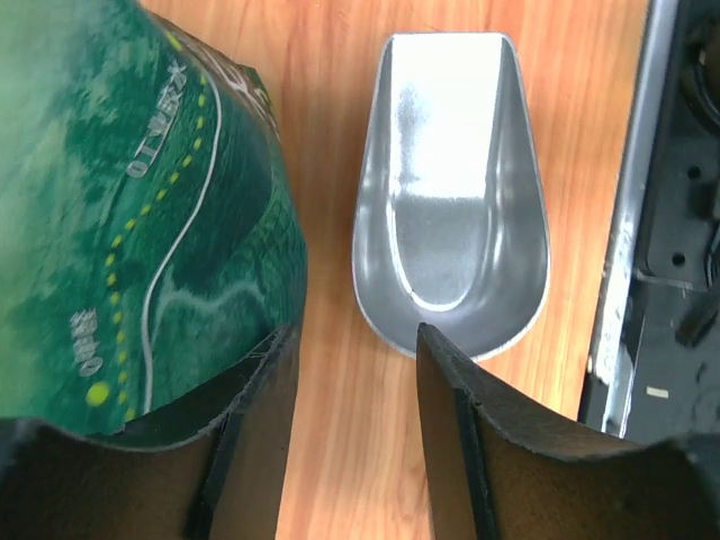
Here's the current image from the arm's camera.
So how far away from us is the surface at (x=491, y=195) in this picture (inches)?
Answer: Its depth is about 8.5 in.
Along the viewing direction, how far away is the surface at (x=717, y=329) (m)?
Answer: 0.227 m, roughly.
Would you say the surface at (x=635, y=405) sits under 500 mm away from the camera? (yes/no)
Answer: Yes
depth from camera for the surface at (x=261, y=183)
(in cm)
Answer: 13.7 cm.
